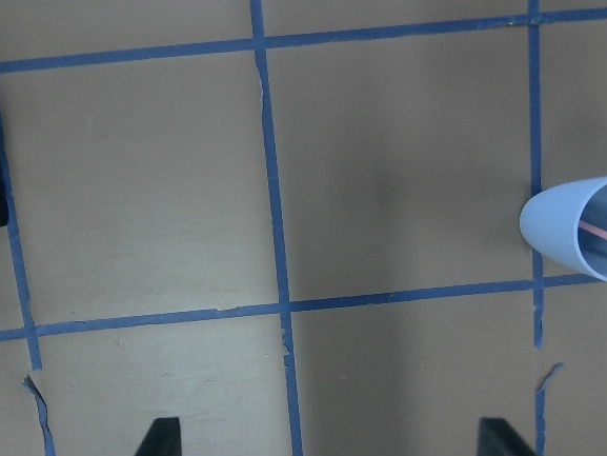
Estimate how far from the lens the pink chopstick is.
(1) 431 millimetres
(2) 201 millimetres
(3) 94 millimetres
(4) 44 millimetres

1

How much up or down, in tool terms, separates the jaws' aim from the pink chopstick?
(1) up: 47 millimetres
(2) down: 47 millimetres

1

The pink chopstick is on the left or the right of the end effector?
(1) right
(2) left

1

